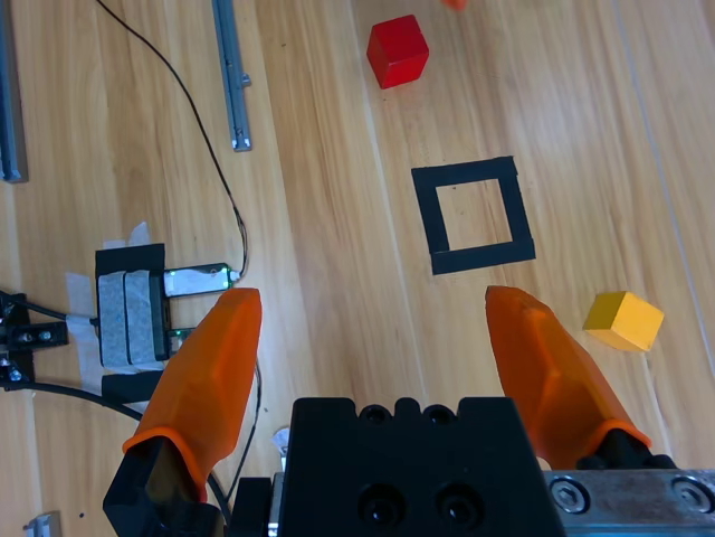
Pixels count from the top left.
By my estimate, the spot at (x=6, y=359) is 33.4 cm from the camera.
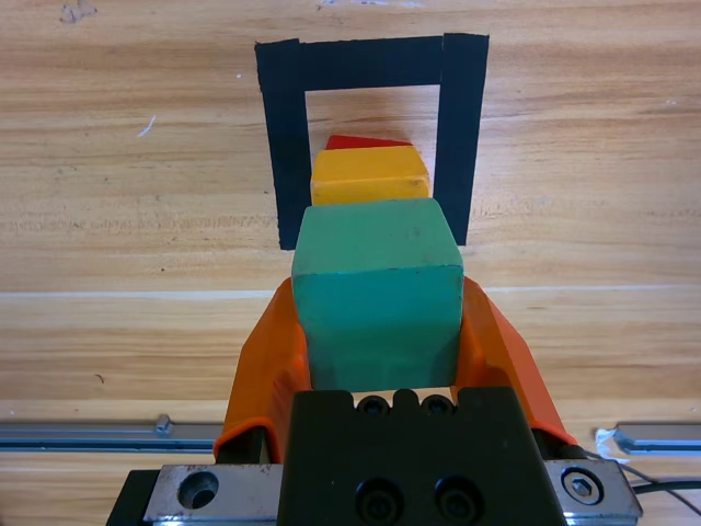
By my estimate, the spot at (x=546, y=436) is 8.4 cm from the camera.
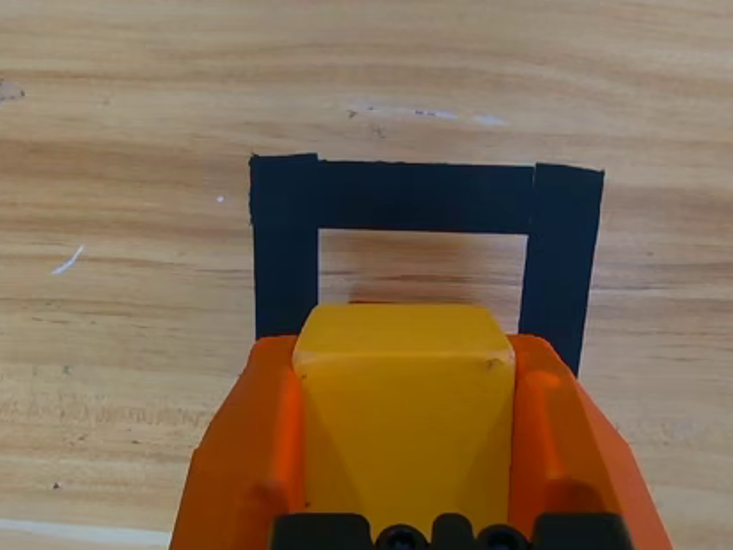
By my estimate, the spot at (x=677, y=254) is 20.5 cm from the camera.
